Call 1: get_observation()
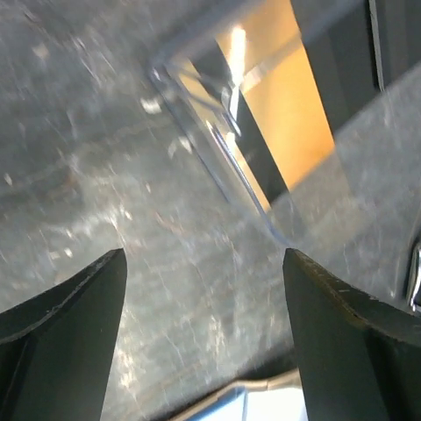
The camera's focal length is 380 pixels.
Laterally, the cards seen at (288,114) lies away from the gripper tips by 0.038 m right.
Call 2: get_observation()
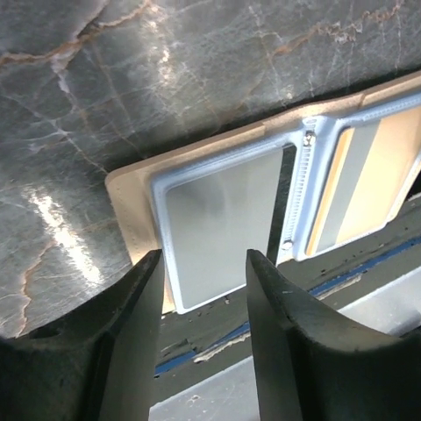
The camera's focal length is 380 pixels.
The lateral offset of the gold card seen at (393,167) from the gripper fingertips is 0.091 m right.
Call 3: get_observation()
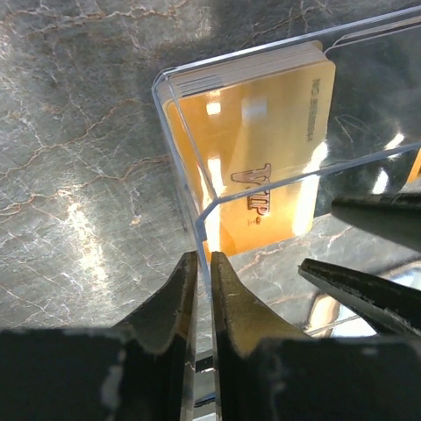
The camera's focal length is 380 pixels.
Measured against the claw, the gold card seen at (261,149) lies right.
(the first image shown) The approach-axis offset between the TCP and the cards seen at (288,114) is 0.063 m.
